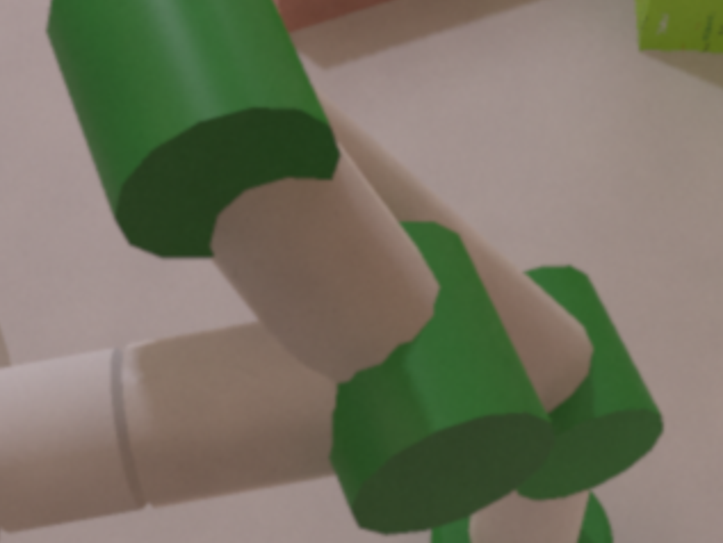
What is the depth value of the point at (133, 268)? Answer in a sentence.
The camera sees the point at (133, 268) at a depth of 33.7 in.
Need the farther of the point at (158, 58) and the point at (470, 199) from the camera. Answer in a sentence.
Of the point at (158, 58) and the point at (470, 199), the camera is farther from the point at (470, 199).
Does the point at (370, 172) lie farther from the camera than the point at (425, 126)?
No
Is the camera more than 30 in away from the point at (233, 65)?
No
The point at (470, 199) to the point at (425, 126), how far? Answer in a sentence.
A straight line from the point at (470, 199) to the point at (425, 126) would be 1.8 in long.
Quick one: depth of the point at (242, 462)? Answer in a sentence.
The point at (242, 462) has a depth from the camera of 18.6 in.
